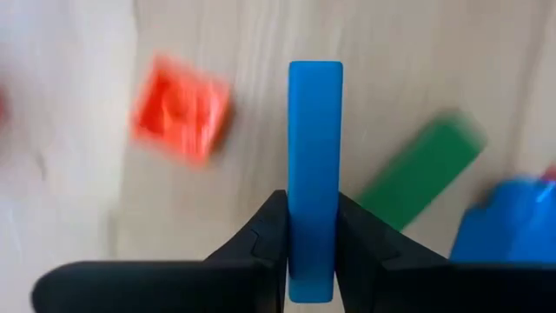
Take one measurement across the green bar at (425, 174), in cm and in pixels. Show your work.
True size ≈ 2.7 cm
Endpoints: (400, 149), (441, 190)
Apparent size = sqrt((441 - 400)^2 + (190 - 149)^2) = 58 px
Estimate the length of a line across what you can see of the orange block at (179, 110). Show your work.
True size ≈ 4.0 cm
Endpoints: (141, 93), (225, 130)
Apparent size = sqrt((225 - 141)^2 + (130 - 93)^2) = 92 px
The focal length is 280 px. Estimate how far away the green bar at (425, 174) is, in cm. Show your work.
Distance = focal length * true size / apparent size = 280 * 2.7 / 58 = 13.0 cm
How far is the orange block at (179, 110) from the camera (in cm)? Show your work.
Distance = focal length * true size / apparent size = 280 * 4.0 / 92 = 12.2 cm
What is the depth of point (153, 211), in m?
0.136
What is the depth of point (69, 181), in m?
0.133
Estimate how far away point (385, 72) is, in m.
0.137
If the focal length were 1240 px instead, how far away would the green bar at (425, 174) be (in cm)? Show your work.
Distance = focal length * true size / apparent size = 1240 * 2.7 / 58 = 57.7 cm
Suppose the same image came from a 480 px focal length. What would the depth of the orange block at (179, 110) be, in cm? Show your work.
Distance = focal length * true size / apparent size = 480 * 4.0 / 92 = 20.9 cm
